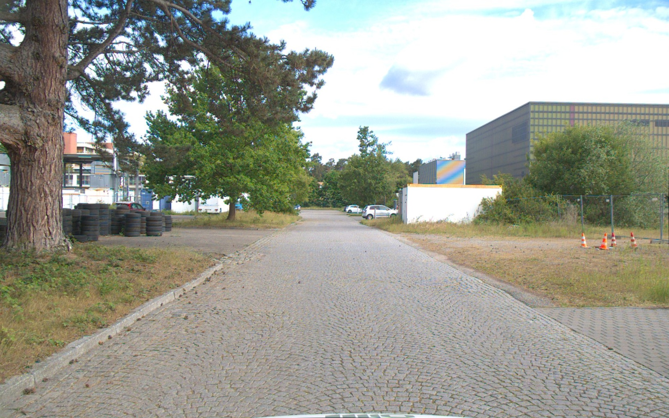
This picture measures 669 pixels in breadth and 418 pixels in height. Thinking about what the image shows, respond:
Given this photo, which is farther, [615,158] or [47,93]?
[615,158]

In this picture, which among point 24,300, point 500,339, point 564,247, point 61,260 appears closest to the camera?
point 500,339

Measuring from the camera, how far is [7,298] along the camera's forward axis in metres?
6.88

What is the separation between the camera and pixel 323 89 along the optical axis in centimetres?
1596

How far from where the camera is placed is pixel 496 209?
35445 millimetres

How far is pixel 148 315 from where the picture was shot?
7803 millimetres

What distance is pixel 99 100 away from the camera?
1645 centimetres

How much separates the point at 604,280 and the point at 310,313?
691 centimetres

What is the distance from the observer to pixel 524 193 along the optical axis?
35.5 meters

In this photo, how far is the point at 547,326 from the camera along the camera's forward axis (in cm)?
736

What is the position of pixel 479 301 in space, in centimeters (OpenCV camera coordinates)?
(228, 149, 918)

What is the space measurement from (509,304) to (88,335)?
609cm

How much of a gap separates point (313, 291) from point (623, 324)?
4.94 metres

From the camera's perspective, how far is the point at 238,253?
55.8 ft

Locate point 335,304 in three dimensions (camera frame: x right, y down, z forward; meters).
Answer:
(-0.07, 1.46, 8.71)

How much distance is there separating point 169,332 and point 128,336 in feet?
1.59

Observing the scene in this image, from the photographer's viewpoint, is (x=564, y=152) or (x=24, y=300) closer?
(x=24, y=300)

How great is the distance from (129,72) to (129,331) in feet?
43.2

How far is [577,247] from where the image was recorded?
2005cm

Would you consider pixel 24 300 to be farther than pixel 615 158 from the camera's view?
No

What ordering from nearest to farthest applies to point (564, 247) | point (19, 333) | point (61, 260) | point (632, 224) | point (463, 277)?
point (19, 333), point (61, 260), point (463, 277), point (564, 247), point (632, 224)

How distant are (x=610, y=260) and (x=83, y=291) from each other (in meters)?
14.1

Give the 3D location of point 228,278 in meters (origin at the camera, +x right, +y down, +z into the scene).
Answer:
(-2.36, 1.46, 11.85)
